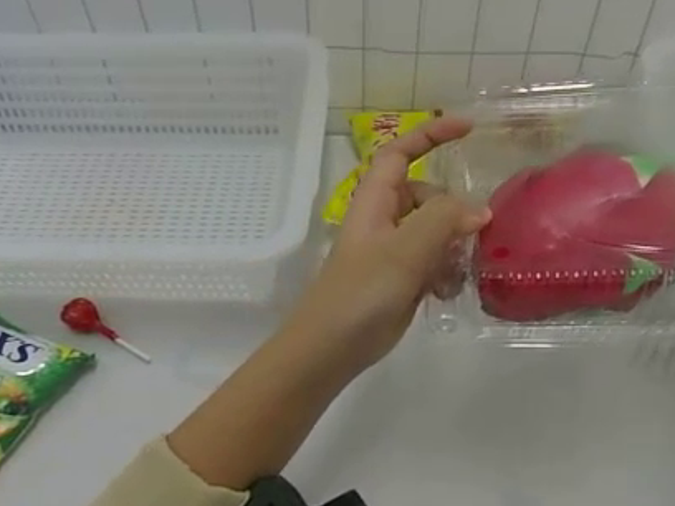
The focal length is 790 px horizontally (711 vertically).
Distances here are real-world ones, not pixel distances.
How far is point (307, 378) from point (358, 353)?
0.087 feet

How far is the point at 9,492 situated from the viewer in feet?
1.606

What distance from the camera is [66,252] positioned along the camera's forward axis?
2.045 feet

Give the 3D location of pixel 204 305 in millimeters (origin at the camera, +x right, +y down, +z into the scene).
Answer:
(-101, 44, 597)

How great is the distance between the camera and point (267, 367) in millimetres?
351

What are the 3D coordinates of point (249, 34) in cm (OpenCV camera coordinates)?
(-7.1, -19.4, 65.2)

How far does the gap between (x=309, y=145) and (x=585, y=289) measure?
0.262 m

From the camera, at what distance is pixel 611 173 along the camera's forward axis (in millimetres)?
370

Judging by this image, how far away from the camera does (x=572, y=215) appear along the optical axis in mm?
364

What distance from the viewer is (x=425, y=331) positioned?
0.563 m

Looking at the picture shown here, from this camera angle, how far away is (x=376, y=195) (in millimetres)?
381

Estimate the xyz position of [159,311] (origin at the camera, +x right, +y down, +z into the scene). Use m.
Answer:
(-0.133, 0.049, 0.591)

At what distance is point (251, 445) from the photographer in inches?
13.92

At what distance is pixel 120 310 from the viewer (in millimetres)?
589

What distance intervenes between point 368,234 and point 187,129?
399 mm
